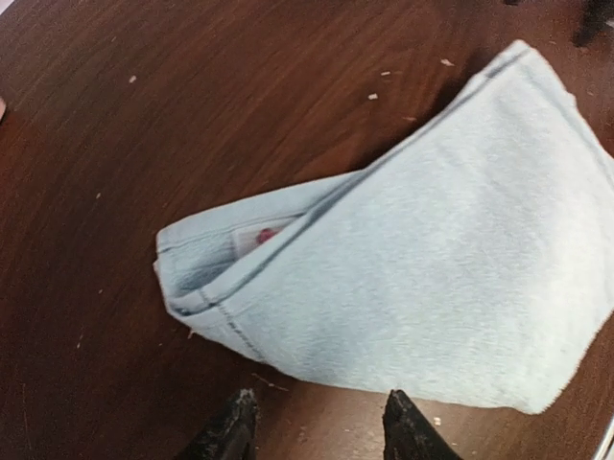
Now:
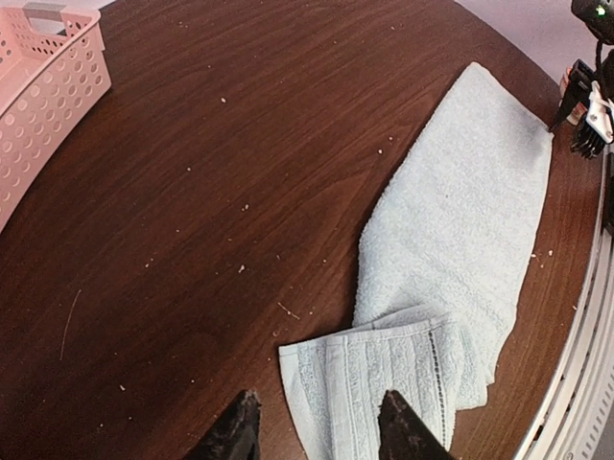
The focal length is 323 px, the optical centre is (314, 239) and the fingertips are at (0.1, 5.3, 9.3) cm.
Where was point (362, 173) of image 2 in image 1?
[349, 138]
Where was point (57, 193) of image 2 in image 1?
out of view
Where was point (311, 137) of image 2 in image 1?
[262, 97]
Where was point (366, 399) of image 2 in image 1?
out of view
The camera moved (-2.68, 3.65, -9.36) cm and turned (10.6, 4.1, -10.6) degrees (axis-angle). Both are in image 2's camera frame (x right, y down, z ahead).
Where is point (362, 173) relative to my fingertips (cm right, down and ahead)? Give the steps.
Same point in image 1: (349, 138)
Lens distortion: small
Without the rotation = (349, 138) rotated by (-10.6, -4.1, 10.6) degrees = (337, 206)
Shift in y = 206 - 173 = 33 px
Pixels from centre = 206 - 239 = -33 px
Depth = (focal length * move down - pixels from centre * move ahead) / shift = (323 * 3.65 - (-33) * (-9.36)) / 33 = (1178.95 - 308.88) / 33 = 870.07 / 33 = 26.4 cm
Right of the camera = (x - centre x) * depth / focal length = (362 - 314) * 26.4 / 323 = 3.9 cm
Down from the camera = (y - centre y) * depth / focal length = (173 - 239) * 26.4 / 323 = -5.4 cm
From the fingertips = (right, down, depth) - fingertips = (3.9, -5.4, 26.4) - (0.1, 5.3, 9.3) = (3.8, -10.7, 17.1) cm
Between the fingers? no
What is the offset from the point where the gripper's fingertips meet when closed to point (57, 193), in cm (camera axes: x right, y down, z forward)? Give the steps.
Same point in image 1: out of view, so can't triangulate
Depth by eye ~ 21.1 cm
Right of the camera ~ -21.8 cm
Down from the camera ~ -3.9 cm
From the fingertips = (right, down, depth) - fingertips = (-21.8, -3.9, 21.1) - (0.1, 5.3, 9.3) = (-21.9, -9.2, 11.8) cm
Between the fingers? no
